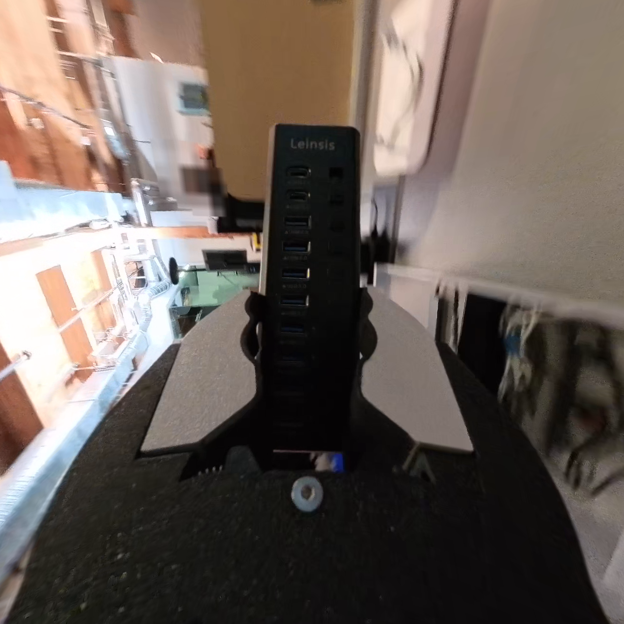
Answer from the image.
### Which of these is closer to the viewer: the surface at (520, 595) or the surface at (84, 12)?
The surface at (520, 595) is nearer the lens.

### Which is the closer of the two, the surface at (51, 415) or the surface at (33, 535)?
The surface at (33, 535).

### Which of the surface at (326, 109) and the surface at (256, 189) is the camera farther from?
I'd go with the surface at (256, 189).

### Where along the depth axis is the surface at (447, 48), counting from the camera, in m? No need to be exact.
Looks like 0.35 metres.

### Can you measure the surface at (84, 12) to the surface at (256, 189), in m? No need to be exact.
approx 5.67 metres

